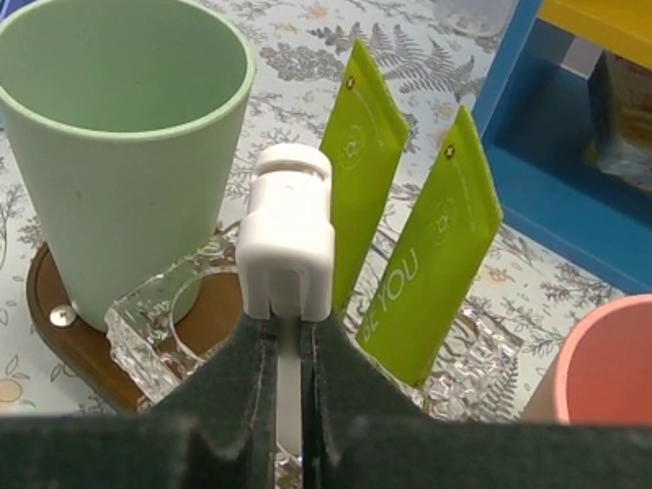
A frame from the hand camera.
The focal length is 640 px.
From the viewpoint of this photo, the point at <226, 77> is 23.5 centimetres away.
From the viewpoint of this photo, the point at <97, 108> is 25.8 centimetres away.
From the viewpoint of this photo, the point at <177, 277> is 21.2 centimetres away.
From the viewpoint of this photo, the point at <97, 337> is 28.0 centimetres away.
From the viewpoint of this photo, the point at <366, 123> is 18.5 centimetres away.
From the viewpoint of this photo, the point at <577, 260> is 40.6 centimetres away.
